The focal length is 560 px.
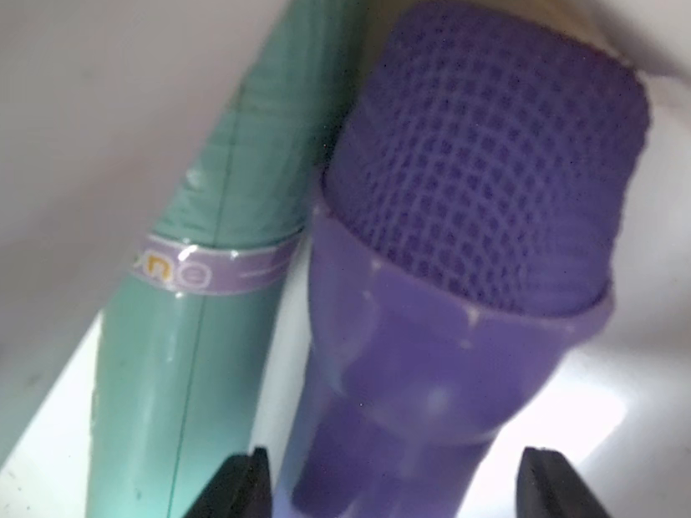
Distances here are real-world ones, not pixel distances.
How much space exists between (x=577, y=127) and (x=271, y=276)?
5.9cm

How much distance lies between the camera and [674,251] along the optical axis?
11.5cm

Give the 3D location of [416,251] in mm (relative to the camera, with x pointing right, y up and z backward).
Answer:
(10, 1, -75)

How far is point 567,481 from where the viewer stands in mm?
89

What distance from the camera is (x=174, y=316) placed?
10.3 centimetres

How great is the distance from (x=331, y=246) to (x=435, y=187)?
1.8cm

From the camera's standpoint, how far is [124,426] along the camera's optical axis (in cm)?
11.6

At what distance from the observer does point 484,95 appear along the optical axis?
72 millimetres

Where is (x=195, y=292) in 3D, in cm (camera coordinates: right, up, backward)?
(-2.6, -0.5, -10.1)

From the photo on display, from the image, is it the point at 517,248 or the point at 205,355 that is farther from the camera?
the point at 205,355

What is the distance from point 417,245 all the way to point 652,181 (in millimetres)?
67

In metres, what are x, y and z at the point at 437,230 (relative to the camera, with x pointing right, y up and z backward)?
(0.013, 0.004, -0.075)

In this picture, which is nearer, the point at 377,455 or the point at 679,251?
the point at 377,455

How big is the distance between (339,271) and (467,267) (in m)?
0.019

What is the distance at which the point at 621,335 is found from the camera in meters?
0.125

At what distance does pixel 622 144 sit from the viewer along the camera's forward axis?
2.99 inches

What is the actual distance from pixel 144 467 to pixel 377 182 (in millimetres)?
76

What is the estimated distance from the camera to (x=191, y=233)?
0.095 metres

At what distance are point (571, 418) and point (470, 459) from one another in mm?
52

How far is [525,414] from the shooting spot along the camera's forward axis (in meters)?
0.139
